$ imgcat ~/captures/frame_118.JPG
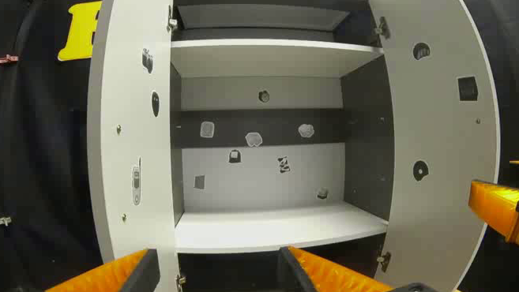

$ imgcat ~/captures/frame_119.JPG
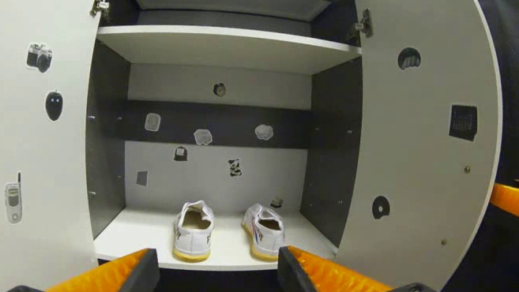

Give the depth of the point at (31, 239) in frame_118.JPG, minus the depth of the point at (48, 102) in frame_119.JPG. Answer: 15.7 inches
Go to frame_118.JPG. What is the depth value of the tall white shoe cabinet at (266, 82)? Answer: 28.7 inches
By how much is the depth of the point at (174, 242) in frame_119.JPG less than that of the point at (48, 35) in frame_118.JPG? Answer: 9.1 inches
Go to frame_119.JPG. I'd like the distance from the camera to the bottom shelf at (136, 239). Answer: 17.2 inches
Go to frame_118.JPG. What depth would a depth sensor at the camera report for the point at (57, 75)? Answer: 27.1 inches
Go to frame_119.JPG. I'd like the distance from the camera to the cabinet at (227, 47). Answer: 17.7 inches
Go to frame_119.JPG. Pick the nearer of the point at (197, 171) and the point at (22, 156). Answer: the point at (22, 156)
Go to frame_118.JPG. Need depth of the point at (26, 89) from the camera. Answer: 24.7 inches
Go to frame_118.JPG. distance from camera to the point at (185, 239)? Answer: 18.5 inches
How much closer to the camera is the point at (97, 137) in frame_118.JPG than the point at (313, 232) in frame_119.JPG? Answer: 15.0 inches
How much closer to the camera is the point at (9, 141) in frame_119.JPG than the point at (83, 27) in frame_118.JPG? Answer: 21.7 inches
